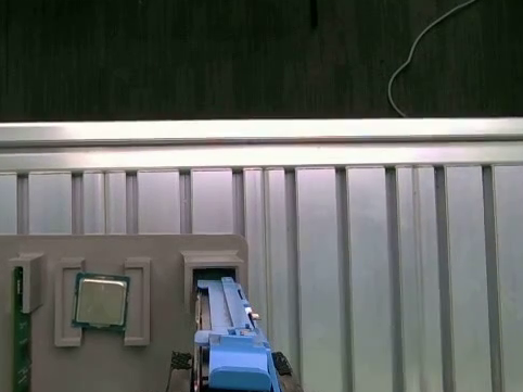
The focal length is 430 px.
the processor chip at (102, 301) physical width: 0.035 m
